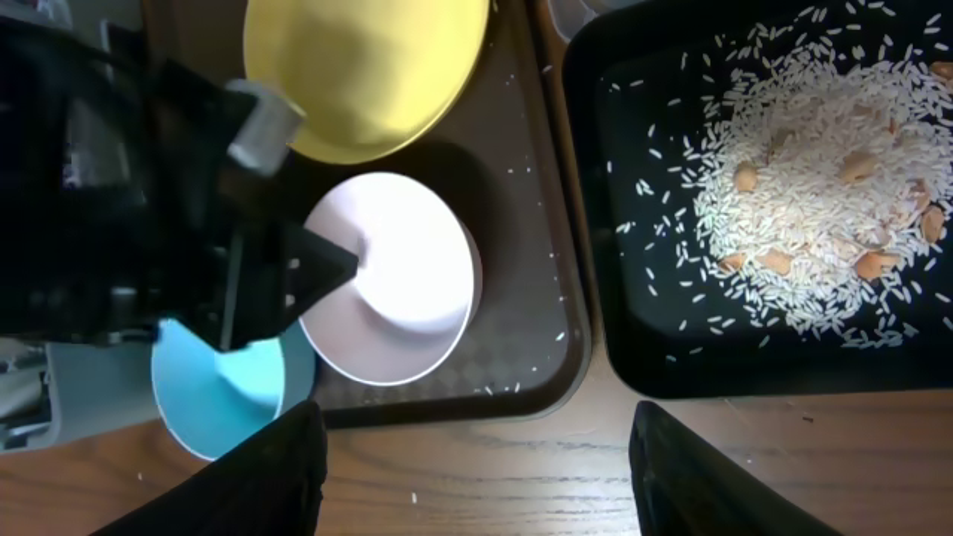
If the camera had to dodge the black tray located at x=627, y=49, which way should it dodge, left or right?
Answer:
left
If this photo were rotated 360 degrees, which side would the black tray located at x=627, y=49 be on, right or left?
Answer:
right
